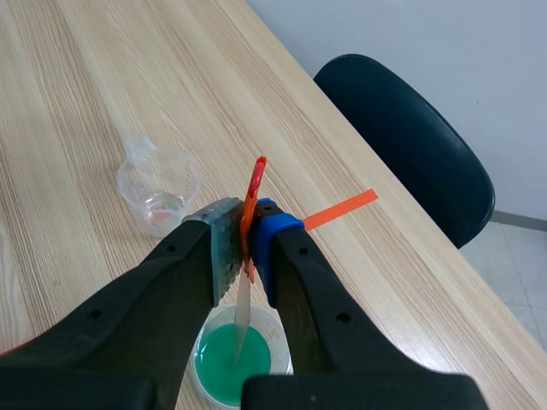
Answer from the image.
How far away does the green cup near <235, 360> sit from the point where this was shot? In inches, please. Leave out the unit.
14.3
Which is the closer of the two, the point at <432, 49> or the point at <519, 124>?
point at <432, 49>
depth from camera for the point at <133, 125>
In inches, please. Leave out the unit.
20.7
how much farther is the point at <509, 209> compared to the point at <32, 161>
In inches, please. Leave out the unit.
40.4
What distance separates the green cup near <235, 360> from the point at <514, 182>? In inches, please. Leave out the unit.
55.7
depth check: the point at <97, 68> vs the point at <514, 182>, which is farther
point at <514, 182>
